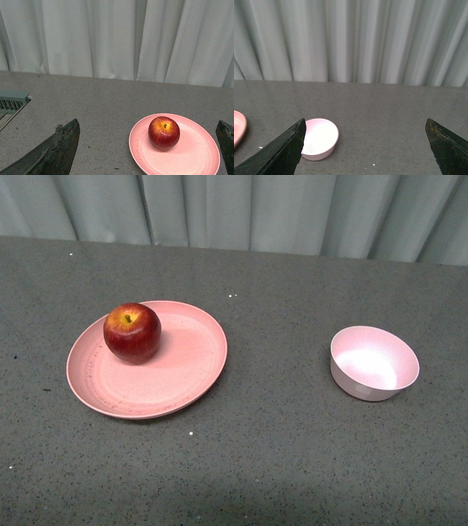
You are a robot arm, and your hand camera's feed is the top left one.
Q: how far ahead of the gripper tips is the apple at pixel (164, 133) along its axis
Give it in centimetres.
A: roughly 21.1 centimetres
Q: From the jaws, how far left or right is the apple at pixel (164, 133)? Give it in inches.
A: right: 2.7 inches
